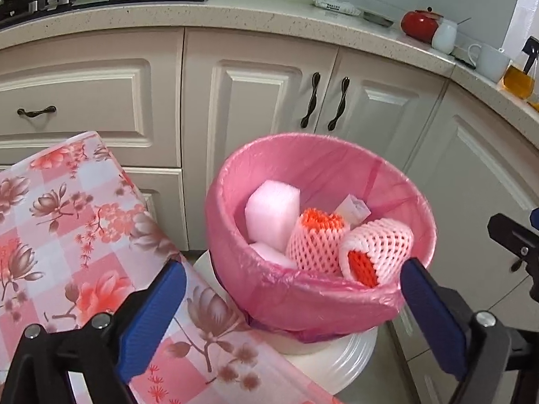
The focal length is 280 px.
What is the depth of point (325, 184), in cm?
40.7
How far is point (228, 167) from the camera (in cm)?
27.8
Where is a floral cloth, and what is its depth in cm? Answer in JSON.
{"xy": [74, 214], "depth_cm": 25.9}
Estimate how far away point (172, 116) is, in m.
0.525
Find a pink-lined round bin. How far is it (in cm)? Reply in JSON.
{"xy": [308, 306], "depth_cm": 19.9}
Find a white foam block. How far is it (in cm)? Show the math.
Position in the image: (273, 206)
Opposite edges: (260, 241), (282, 182)
Span in the image = sqrt((282 - 260)^2 + (241 - 182)^2) = 63 px
Real span ≈ 8.2 cm
Distance = focal length * real span / span in the image = 280 * 8.2 / 63 = 36.4 cm
